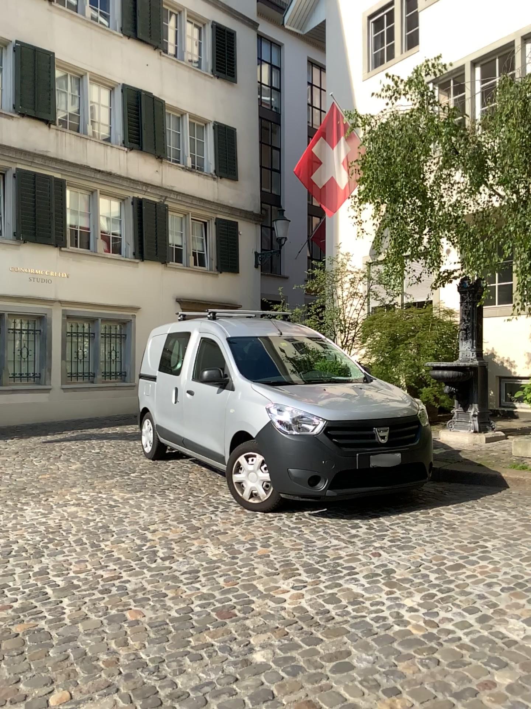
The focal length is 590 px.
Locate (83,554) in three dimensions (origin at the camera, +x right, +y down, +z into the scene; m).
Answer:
(-1.21, 1.32, 3.86)

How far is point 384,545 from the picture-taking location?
3.95 m

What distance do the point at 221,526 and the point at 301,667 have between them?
2.03 metres

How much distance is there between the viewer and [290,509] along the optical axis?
16.1 feet

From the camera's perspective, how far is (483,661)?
2500 mm

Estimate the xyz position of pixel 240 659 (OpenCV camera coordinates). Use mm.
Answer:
(-115, 1351, 2596)

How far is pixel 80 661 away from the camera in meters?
2.61

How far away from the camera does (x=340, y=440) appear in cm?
489

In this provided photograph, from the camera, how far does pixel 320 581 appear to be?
11.1 ft

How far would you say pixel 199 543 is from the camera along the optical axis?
4.11 metres

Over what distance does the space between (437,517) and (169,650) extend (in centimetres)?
254

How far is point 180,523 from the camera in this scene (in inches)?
179

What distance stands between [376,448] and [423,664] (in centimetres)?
255

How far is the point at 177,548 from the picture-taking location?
158 inches

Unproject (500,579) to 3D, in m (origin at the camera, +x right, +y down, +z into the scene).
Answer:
(1.33, 1.28, 3.34)
